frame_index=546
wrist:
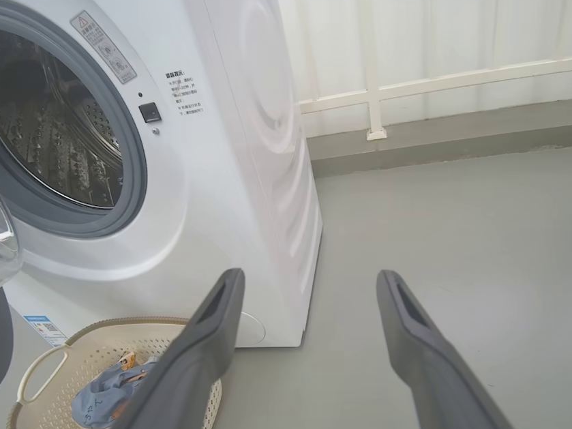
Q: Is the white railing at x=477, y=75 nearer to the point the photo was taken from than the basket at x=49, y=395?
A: No.
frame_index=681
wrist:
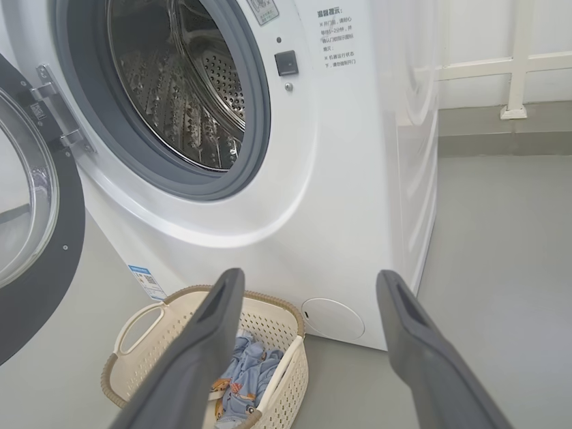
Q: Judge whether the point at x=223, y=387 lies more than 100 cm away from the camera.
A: No.
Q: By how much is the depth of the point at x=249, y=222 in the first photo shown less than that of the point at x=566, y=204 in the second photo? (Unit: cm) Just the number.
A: 29.5
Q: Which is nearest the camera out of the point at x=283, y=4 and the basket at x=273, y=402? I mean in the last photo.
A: point at x=283, y=4
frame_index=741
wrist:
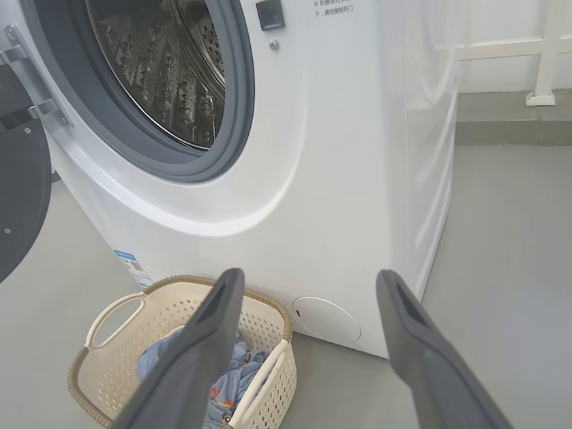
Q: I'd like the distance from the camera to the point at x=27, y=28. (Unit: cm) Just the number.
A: 47.0
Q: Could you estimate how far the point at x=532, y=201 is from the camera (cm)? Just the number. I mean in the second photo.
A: 81.0
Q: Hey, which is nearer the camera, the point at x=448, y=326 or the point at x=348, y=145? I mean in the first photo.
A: point at x=448, y=326
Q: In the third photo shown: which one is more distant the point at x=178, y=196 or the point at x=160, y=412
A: point at x=178, y=196
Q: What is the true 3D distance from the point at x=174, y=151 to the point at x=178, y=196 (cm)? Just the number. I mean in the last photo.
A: 6.7
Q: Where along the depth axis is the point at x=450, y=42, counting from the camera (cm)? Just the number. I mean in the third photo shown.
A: 50.4
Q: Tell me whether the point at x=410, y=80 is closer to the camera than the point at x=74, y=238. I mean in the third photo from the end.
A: No.
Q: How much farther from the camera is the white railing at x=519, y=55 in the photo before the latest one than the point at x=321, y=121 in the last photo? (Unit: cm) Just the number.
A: 70.3
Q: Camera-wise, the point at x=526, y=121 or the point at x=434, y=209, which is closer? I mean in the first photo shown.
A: point at x=434, y=209
